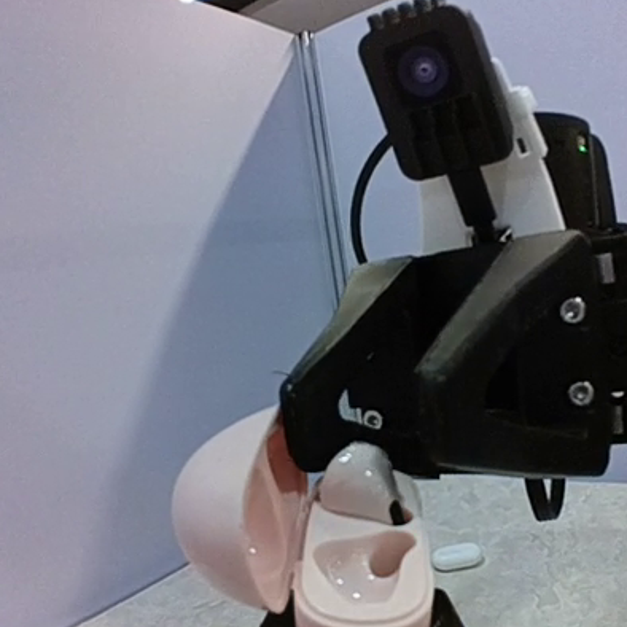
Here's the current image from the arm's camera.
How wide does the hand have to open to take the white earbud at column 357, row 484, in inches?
Looks like 0.5 inches.

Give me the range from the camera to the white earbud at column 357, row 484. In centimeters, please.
Close to 8.6 centimeters.

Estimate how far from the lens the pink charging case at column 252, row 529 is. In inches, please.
2.8 inches.

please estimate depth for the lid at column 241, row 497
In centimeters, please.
Estimated at 7.3 centimeters.

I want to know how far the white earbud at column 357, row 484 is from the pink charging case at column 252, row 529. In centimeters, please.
roughly 2.1 centimeters

